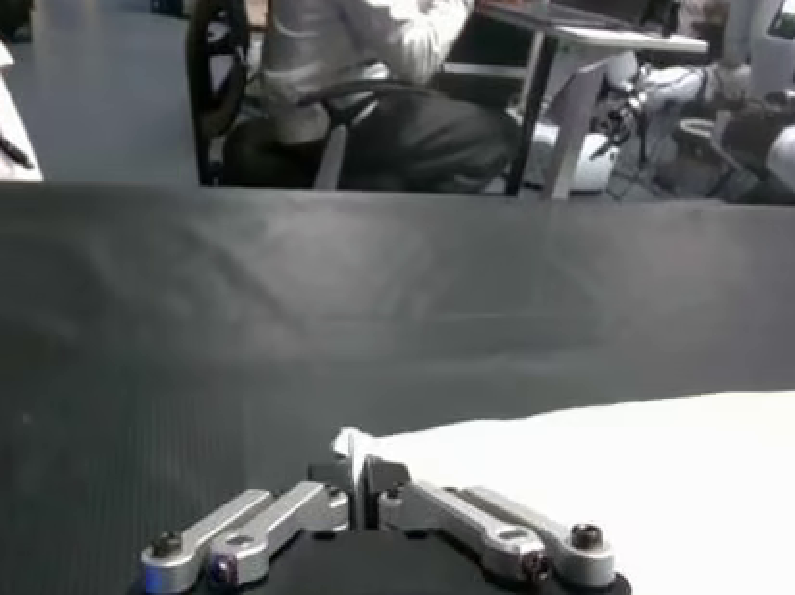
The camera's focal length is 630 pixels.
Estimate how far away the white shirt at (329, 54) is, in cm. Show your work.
Actual span ≈ 41.8 cm
Edge pixels: (262, 54), (447, 54)
Apparent span = 447 - 262 = 185 px
Depth = focal length · actual span / apparent span = 630 · 41.8 / 185 = 142.3 cm
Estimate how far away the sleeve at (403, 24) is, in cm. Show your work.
Actual span ≈ 23.8 cm
Edge pixels: (349, 24), (462, 24)
Apparent span = 462 - 349 = 113 px
Depth = focal length · actual span / apparent span = 630 · 23.8 / 113 = 132.7 cm
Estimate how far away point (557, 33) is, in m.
1.343
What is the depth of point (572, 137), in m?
1.575
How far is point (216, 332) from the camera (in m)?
0.304
